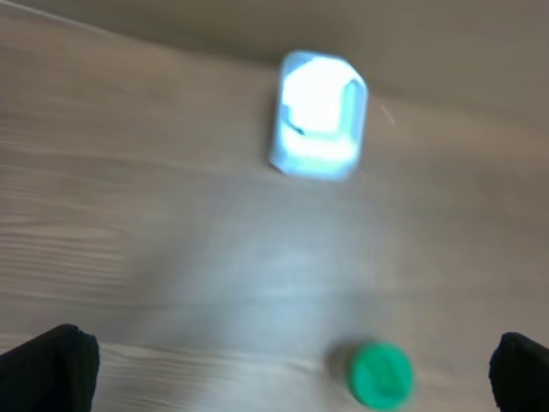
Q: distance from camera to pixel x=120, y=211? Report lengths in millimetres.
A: 495 millimetres
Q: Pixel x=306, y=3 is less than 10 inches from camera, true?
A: No
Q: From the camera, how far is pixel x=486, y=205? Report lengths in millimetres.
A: 582 millimetres
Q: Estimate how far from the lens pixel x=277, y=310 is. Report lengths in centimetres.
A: 49.7 centimetres
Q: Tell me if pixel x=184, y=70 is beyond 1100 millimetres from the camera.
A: No
